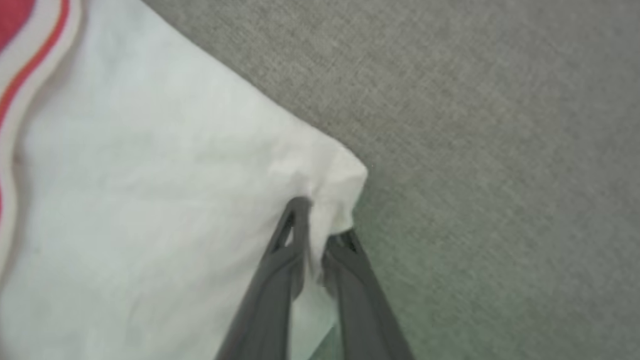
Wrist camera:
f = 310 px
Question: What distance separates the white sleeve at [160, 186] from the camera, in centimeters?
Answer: 8.7 centimeters

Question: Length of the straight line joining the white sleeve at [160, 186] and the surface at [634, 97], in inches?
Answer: 7.0 inches

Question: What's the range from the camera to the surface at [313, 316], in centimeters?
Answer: 9.4 centimeters

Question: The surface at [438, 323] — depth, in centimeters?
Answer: 10.1 centimeters

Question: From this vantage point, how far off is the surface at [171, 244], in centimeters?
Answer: 8.7 centimeters

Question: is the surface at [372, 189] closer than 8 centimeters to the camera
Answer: no

